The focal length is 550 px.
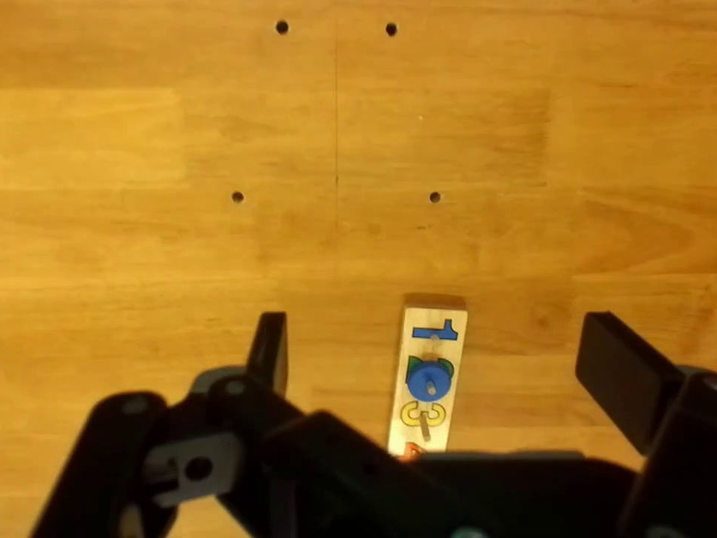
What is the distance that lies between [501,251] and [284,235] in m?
0.181

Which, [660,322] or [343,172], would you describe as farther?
[660,322]

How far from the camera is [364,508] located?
2.99 inches

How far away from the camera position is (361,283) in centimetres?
46.5

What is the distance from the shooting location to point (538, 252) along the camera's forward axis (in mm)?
461

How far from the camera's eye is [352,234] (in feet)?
1.481

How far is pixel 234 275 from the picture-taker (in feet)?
1.507

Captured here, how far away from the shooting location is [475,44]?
0.409m

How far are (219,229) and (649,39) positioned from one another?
1.168 ft

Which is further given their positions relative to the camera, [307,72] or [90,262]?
[90,262]

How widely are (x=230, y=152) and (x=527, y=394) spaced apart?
1.104 feet

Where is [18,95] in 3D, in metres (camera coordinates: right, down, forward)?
(-0.259, -0.132, 0.409)

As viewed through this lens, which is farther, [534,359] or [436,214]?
[534,359]

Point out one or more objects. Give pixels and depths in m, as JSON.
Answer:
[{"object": "small round blue disc", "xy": [429, 380], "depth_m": 0.476}, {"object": "holder", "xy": [410, 347], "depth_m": 0.477}]

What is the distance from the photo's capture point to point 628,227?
0.457m

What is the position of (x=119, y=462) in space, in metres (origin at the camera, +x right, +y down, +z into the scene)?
(-0.039, 0.032, 0.088)

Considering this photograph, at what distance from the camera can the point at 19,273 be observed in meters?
0.453

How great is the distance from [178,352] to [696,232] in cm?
44.9
